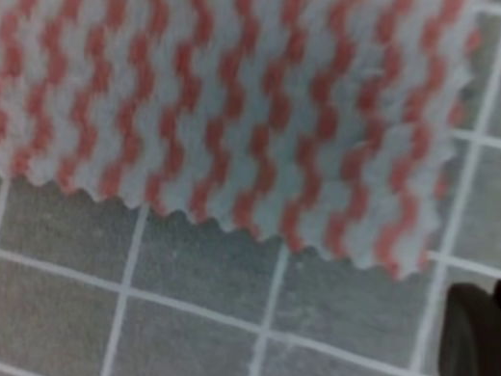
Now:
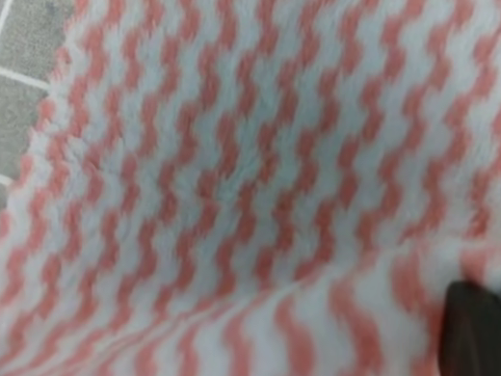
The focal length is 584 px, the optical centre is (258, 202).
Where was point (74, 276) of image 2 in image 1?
out of view
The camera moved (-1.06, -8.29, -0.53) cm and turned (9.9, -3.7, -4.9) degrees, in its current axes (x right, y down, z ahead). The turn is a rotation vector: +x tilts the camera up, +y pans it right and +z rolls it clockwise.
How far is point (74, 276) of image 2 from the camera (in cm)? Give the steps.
In image 1: out of view, so can't triangulate
Estimated depth ≈ 19.9 cm
